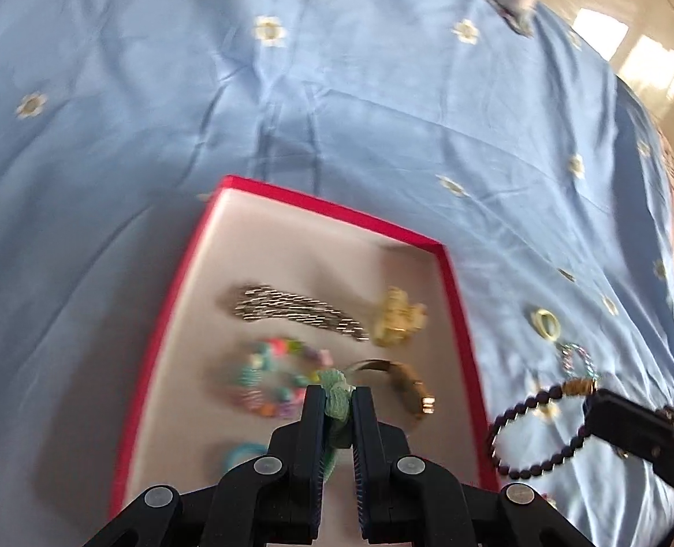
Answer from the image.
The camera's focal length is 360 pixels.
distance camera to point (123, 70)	13.3 inches
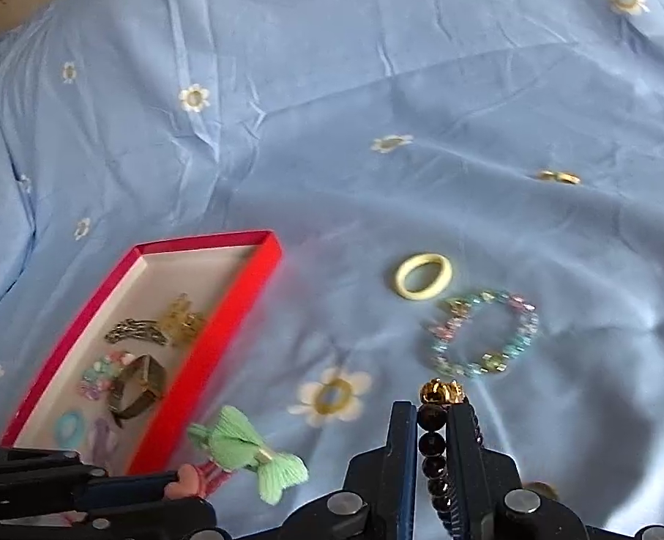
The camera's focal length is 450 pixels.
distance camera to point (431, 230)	12.8 inches
